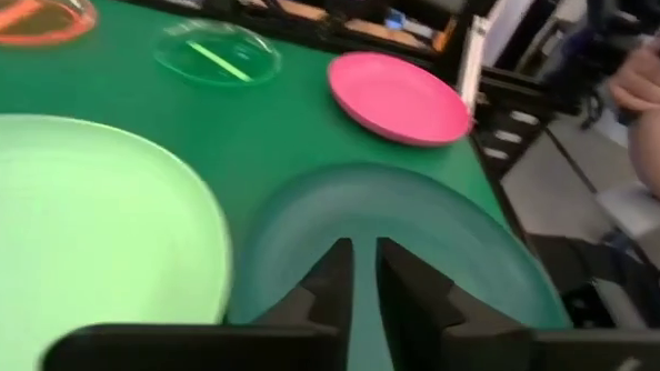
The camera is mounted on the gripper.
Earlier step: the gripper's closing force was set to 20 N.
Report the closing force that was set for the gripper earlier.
20 N
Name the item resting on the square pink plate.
The pink plate is round and empty
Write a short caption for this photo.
Colorful plates on a tabletop
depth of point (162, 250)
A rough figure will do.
The depth is 23 centimeters.
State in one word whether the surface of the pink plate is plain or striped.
Plain
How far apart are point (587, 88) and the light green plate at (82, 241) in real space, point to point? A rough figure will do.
It's about 71 centimeters.
